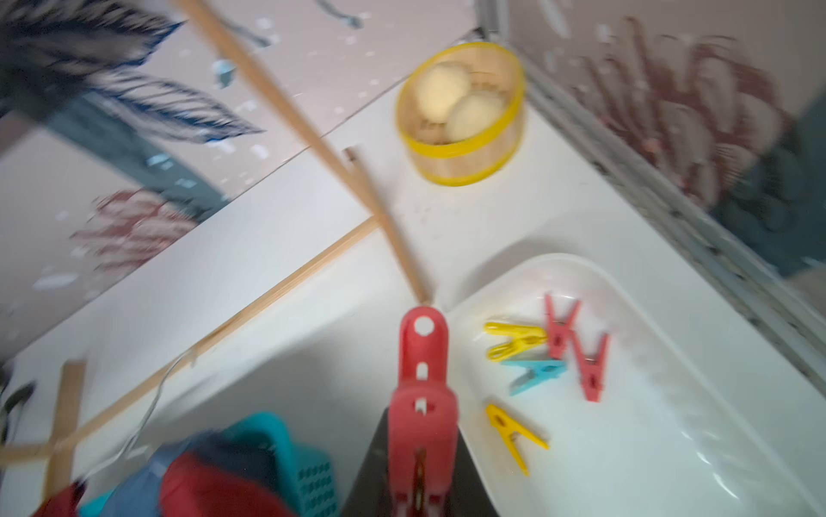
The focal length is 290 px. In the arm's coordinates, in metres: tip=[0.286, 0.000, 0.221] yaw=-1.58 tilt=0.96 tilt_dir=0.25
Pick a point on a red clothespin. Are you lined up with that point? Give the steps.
Red clothespin: pixel (560, 329)
Going straight down, the gripper lands at: (487, 412)
Offset right in the image ≈ 0.072 m
Offset up in the image ≈ 0.066 m
Image right, in the arm's axes = (cos(yaw), sin(yaw)) = (cos(-1.58), sin(-1.58)) = (-0.009, -1.000)
Image up, in the arm's axes = (-sin(yaw), cos(yaw)) = (1.000, -0.009)
Move = offset right · image right + offset up · image up = 0.072 · (-0.009, -1.000) + 0.066 · (1.000, -0.009) = (0.065, -0.073) m
Target = tip + move = (0.286, 0.000) + (0.065, -0.073) = (0.351, -0.073) m
Length of the move = √(0.065² + (-0.073)²) = 0.098 m
Lined up (within 0.02 m)? 0.098 ≥ 0.02, so no
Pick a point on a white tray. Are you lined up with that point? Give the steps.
White tray: pixel (652, 451)
Going straight down, the gripper lands at: (487, 412)
Offset right in the image ≈ 0.122 m
Offset up in the image ≈ -0.023 m
Image right, in the arm's axes = (cos(yaw), sin(yaw)) = (cos(-1.58), sin(-1.58)) = (-0.009, -1.000)
Image up, in the arm's axes = (-sin(yaw), cos(yaw)) = (1.000, -0.009)
Move = offset right · image right + offset up · image up = 0.122 · (-0.009, -1.000) + (-0.023) · (1.000, -0.009) = (-0.024, -0.122) m
Target = tip + move = (0.286, 0.000) + (-0.024, -0.122) = (0.262, -0.122) m
Length of the move = √((-0.024)² + (-0.122)²) = 0.124 m
Lined up (within 0.02 m)? 0.124 ≥ 0.02, so no
